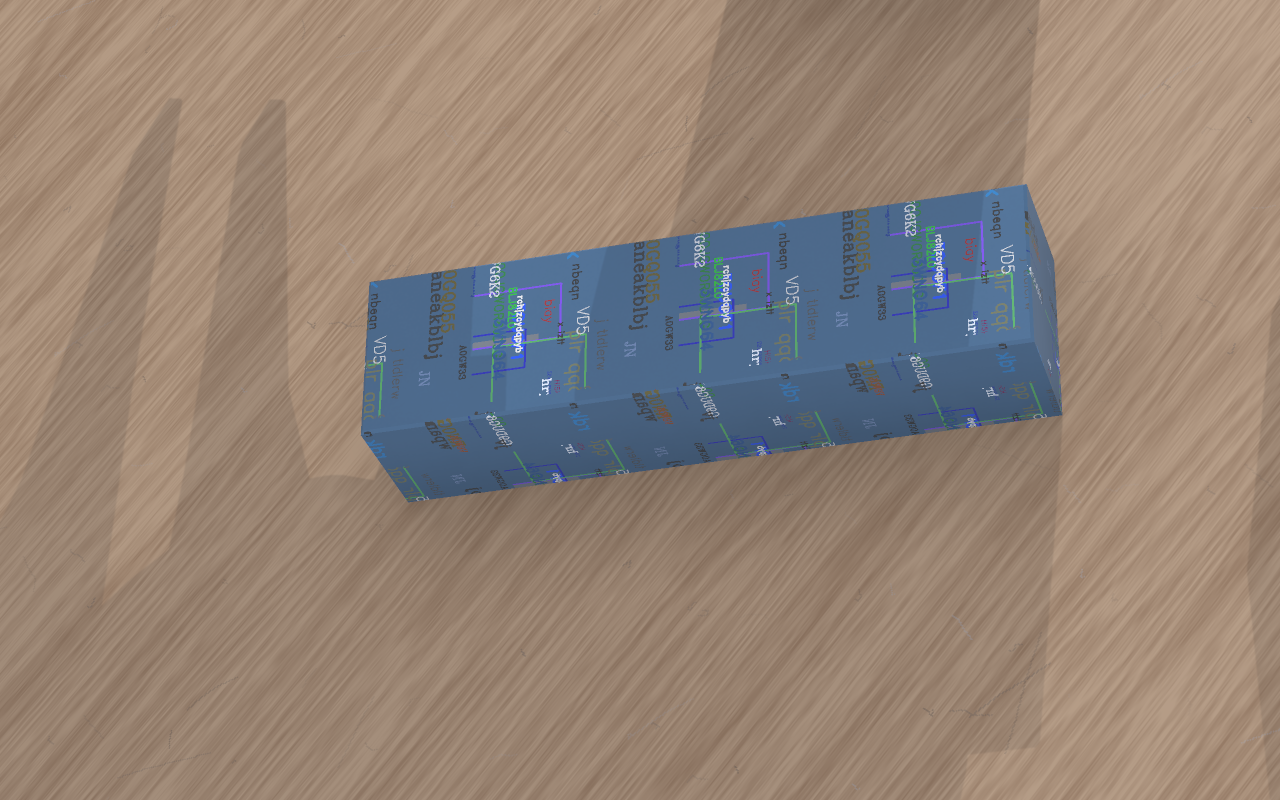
Question: Which object lies further away from the lens, the spot at (177, 62) or the box @ (714, 346)?
A. the box @ (714, 346)
B. the spot at (177, 62)
Answer: B

Question: Depth of the spot at (1009, 386) from the viewer?
A. 94.2 cm
B. 9.9 cm
C. 44.4 cm
D. 20.9 cm
Answer: A

Question: Estimate how far from the lens the spot at (700, 450) is.
A. 46.8 cm
B. 97.1 cm
C. 201.7 cm
D. 418.7 cm
Answer: B

